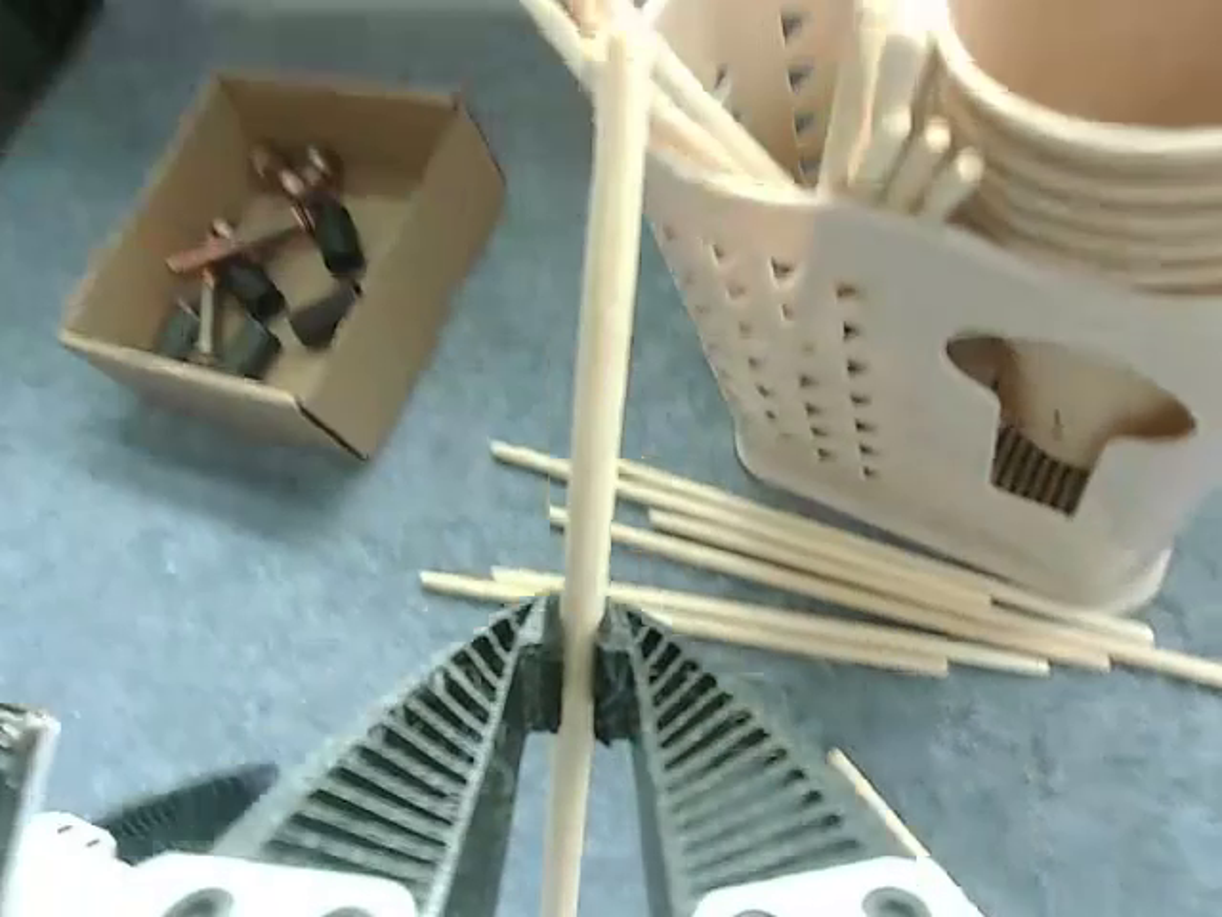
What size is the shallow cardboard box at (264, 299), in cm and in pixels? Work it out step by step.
True size ≈ 16.5 cm
Edge pixels: (207, 416), (368, 88)
Size in the image = √((368 - 207)² + (416 - 88)²) = 365 px
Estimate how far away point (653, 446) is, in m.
0.336
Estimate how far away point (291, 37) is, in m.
0.528
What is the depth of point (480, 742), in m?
0.098
